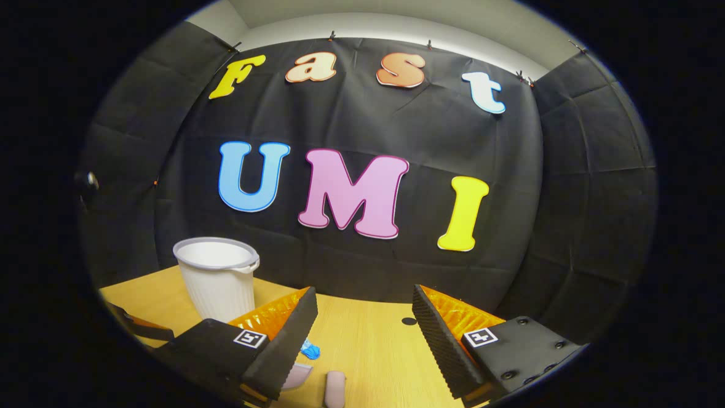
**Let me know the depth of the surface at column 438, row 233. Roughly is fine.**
0.68m.

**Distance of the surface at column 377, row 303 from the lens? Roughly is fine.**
0.65m.

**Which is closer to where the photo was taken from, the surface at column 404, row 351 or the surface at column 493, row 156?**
The surface at column 404, row 351.

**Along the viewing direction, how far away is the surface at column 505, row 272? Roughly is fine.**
0.67m.

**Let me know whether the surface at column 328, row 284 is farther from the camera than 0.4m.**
Yes.

